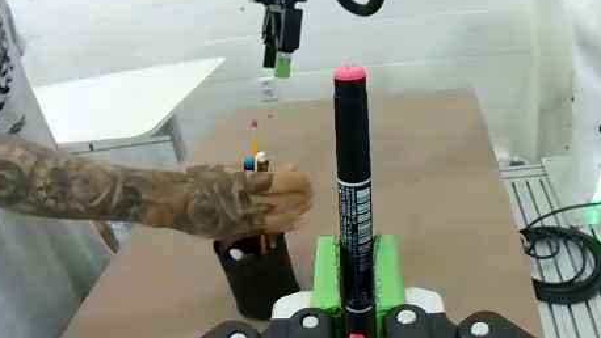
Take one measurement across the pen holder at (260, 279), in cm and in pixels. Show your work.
True size ≈ 7.2 cm
Opposite edges: (229, 284), (291, 266)
Size in the image = √((291 - 229)² + (284 - 266)²) = 65 px
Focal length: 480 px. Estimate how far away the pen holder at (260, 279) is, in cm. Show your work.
Depth = focal length · true size / size in the image = 480 · 7.2 / 65 = 53.2 cm
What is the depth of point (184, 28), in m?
2.016
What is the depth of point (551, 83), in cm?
185.6
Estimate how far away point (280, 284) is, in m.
0.512
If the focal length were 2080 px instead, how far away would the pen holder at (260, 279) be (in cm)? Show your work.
Depth = focal length · true size / size in the image = 2080 · 7.2 / 65 = 230.4 cm
